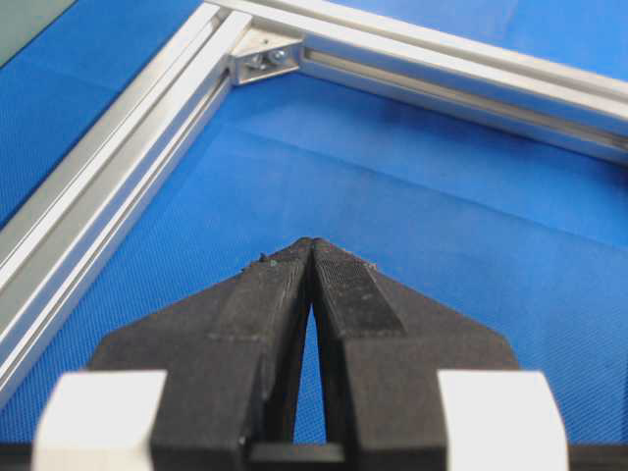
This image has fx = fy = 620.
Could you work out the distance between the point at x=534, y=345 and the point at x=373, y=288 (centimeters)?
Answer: 16.0 cm
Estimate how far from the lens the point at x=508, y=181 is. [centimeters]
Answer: 29.3 cm
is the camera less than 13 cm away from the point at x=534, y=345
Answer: no
